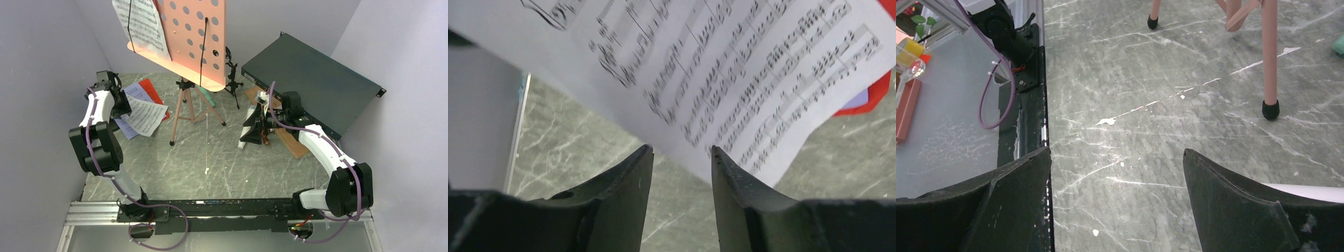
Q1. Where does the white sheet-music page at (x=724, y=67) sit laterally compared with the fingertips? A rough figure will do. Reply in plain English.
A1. For the fingers to line up with the white sheet-music page at (x=724, y=67), the hand should shift 0.03m right.

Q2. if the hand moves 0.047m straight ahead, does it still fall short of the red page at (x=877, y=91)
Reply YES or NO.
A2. YES

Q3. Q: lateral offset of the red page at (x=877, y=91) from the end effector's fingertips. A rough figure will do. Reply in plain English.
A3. The lateral shift required before the jaws line up with the red page at (x=877, y=91) is 0.18m right.

